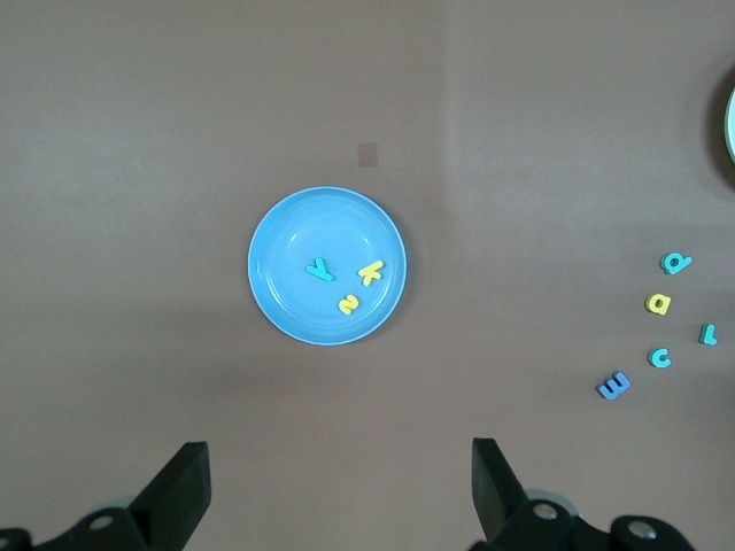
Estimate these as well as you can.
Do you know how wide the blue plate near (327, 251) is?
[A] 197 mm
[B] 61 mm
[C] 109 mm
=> A
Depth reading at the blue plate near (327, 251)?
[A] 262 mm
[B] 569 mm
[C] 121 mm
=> B
